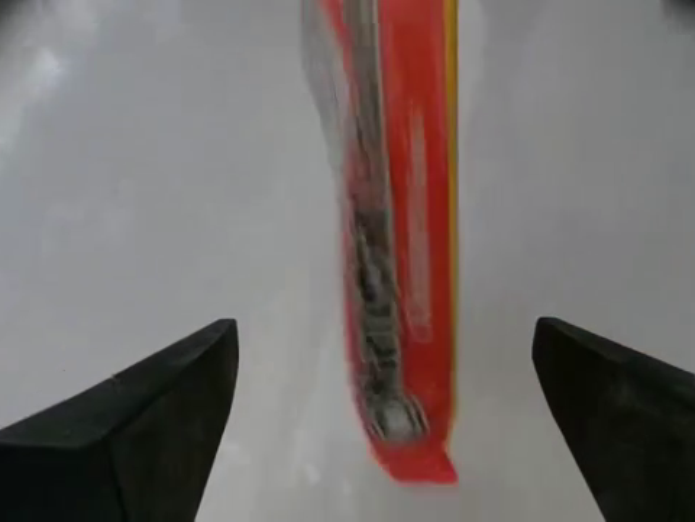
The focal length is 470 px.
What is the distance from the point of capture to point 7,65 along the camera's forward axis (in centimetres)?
33.8

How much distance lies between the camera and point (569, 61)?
0.974 ft

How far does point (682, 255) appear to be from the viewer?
23.3cm

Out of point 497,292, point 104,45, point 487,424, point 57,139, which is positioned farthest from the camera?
point 104,45

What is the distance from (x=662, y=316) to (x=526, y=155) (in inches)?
4.31

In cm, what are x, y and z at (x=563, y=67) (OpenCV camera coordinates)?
(13.7, -12.2, 29.5)

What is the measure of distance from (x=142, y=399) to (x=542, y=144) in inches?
10.36

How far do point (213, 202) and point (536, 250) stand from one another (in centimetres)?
18.0

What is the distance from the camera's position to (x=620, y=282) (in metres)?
0.23

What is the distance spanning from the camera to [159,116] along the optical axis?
304 mm

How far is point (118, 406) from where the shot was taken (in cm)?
6.6

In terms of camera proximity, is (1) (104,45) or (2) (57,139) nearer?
(2) (57,139)

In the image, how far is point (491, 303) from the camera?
0.756ft

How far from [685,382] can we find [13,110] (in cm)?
39.2

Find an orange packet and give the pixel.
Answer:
(404,261)

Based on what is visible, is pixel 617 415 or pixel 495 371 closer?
pixel 617 415

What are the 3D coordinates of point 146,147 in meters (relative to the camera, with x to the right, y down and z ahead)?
(-0.126, -0.071, 0.294)

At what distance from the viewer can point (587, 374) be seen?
0.09 metres
